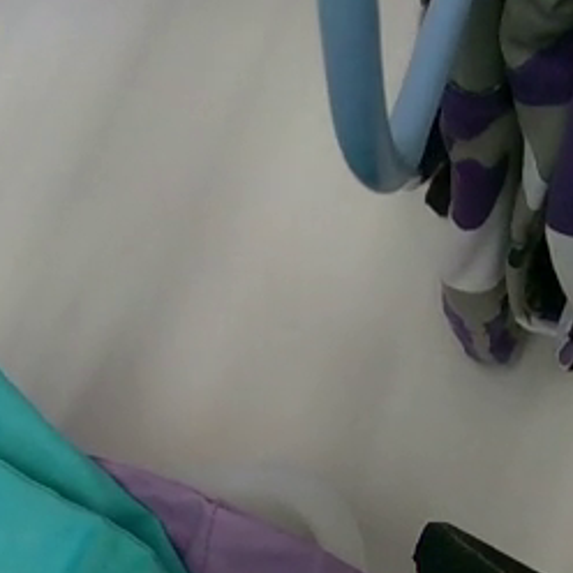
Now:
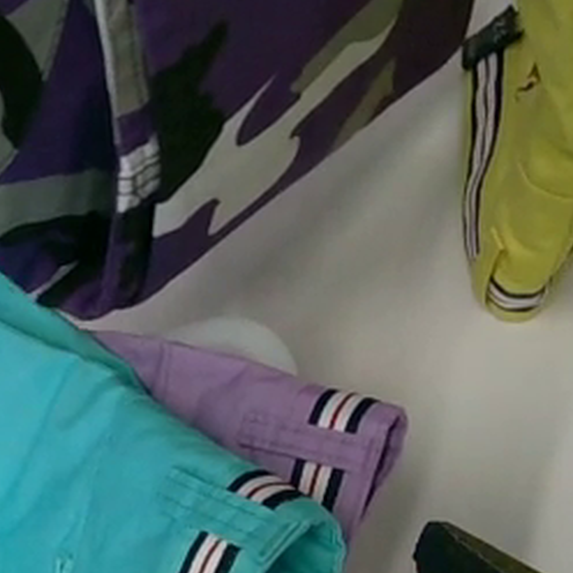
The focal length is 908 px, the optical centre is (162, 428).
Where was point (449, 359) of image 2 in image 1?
[501, 479]
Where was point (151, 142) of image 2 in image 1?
moved
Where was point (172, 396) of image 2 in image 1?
out of view
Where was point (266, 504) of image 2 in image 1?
out of view
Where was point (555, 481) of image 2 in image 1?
out of view
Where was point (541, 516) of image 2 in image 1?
out of view
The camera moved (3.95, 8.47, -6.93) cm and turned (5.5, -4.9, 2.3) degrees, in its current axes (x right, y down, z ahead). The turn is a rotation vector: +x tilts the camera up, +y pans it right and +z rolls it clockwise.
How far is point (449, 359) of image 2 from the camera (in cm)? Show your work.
In image 1: (501, 479)
Lens distortion: small
Corrected for the turn = (501, 479) rotated by (-5.5, 4.9, -2.3) degrees = (600, 555)
Disparity in y = 555 - 359 = 196 px
Pixels from centre = 555 - 428 = 127 px
Depth = (focal length × move down - pixels from centre × move ahead) / disparity = (908 × 8.47 - 127 × (-6.93)) / 196 = (7690.76 - (-880.11)) / 196 = 8570.87 / 196 = 43.7 cm
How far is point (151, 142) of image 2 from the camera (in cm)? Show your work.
In image 1: it moved, so can't triangulate
Depth by eye ≈ 30.6 cm
